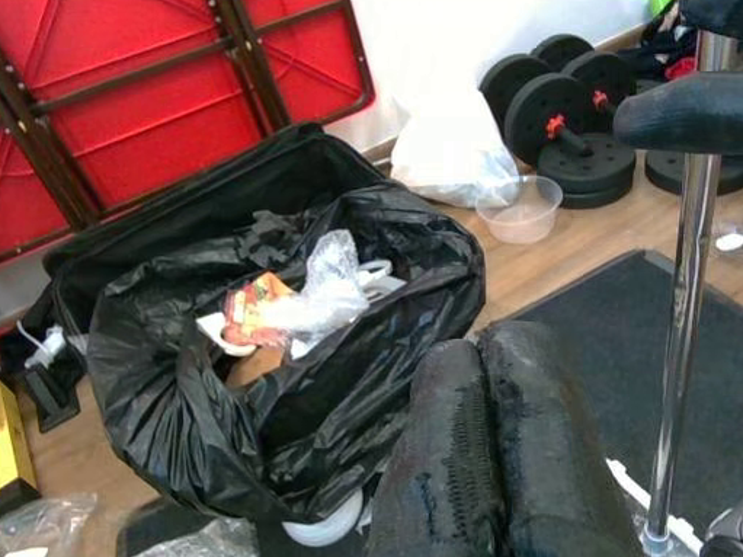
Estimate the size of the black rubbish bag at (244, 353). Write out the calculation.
Actual size ≈ 49.8 cm
Opposite edges: (105, 425), (472, 238)
Size in the image = sqrt((472 - 105)^2 + (425 - 238)^2) = 412 px
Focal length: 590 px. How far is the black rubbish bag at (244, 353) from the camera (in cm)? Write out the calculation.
Depth = focal length * actual size / size in the image = 590 * 49.8 / 412 = 71.3 cm
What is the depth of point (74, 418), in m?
1.008
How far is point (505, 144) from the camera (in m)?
1.292
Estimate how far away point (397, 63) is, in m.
1.296
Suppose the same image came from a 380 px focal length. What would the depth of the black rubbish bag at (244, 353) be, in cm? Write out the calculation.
Depth = focal length * actual size / size in the image = 380 * 49.8 / 412 = 45.9 cm
